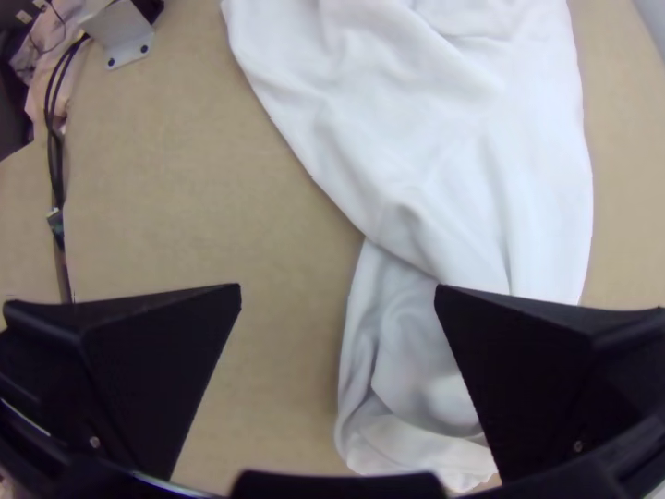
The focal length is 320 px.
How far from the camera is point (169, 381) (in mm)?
66

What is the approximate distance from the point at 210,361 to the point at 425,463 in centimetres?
22.2

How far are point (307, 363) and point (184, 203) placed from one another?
5.57 inches

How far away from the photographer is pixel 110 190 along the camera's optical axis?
209 millimetres

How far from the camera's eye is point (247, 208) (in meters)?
0.208

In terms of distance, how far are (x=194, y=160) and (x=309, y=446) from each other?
23.2 centimetres

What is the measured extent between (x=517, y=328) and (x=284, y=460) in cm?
23.0

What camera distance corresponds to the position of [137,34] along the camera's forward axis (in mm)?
192

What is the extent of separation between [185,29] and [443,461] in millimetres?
431

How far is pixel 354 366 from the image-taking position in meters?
0.210

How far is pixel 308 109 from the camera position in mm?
205

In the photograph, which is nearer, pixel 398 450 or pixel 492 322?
pixel 492 322

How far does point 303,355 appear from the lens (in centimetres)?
21.1

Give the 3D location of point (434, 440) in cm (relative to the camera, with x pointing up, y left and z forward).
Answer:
(-15.5, -7.9, 21.2)

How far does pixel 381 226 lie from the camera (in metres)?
0.201

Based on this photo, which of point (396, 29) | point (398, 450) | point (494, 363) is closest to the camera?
point (494, 363)

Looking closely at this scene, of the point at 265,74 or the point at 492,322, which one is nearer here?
the point at 492,322

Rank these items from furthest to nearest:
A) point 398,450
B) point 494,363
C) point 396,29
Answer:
point 398,450
point 396,29
point 494,363

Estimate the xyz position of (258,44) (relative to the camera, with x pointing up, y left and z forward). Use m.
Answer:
(0.151, 0.058, 0.197)

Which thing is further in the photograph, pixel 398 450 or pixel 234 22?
pixel 398 450

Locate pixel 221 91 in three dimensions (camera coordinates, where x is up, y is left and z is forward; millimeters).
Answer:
(116, 85, 206)

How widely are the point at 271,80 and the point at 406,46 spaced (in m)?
0.104

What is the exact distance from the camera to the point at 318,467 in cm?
21.4
